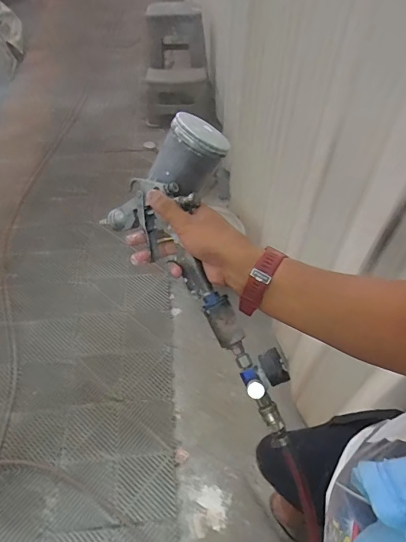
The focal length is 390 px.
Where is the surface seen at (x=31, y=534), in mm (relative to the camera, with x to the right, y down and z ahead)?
(-546, 839, 1230)

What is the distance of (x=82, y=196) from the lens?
2.179 metres

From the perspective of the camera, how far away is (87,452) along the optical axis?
4.545 feet

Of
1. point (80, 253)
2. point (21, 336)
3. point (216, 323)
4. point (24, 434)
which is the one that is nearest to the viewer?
point (216, 323)

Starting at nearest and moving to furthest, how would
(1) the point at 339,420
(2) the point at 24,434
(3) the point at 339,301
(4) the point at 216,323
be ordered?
(3) the point at 339,301 < (4) the point at 216,323 < (1) the point at 339,420 < (2) the point at 24,434

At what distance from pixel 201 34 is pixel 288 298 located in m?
2.576

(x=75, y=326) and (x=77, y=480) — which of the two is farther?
(x=75, y=326)

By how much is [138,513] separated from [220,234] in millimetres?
1211

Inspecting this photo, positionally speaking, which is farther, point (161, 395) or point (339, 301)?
point (161, 395)

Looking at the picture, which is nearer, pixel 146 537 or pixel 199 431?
pixel 146 537

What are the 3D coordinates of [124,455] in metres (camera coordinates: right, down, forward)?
(-0.281, 0.660, 1.383)

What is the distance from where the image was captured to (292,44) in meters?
1.072

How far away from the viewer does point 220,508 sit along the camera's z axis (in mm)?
1280

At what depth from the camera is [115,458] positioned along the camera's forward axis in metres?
1.376

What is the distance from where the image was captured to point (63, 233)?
1.991m

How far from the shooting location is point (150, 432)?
1431mm

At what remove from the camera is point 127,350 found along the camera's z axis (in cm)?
162.2

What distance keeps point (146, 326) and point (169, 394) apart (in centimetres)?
31.8

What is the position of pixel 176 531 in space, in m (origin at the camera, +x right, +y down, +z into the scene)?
(-0.084, 0.835, 1.238)

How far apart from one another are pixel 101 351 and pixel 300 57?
1.269 m

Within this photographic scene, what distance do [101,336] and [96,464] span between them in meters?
0.503

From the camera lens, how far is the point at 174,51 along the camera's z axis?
8.446ft

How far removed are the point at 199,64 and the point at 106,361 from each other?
206.0 cm
